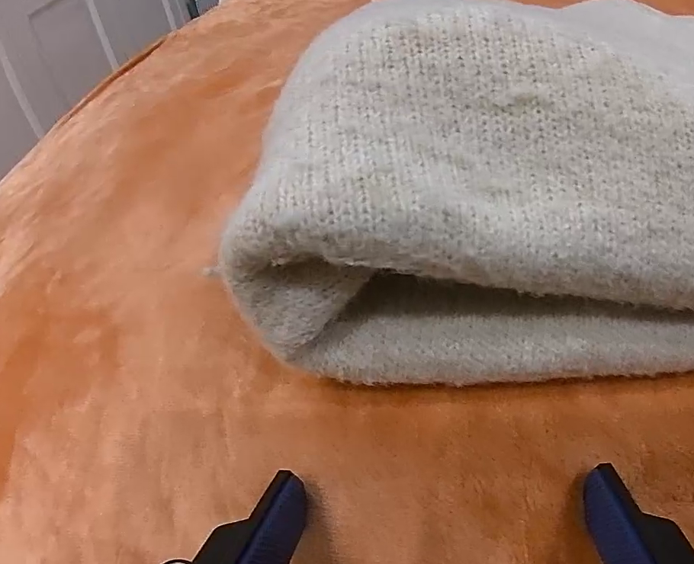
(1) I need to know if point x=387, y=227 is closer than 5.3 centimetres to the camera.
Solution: No.
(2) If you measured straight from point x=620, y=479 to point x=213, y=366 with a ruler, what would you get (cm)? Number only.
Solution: 12.4
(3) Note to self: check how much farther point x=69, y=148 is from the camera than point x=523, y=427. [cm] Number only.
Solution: 30.2
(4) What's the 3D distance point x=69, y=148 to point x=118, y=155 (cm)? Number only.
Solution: 13.5
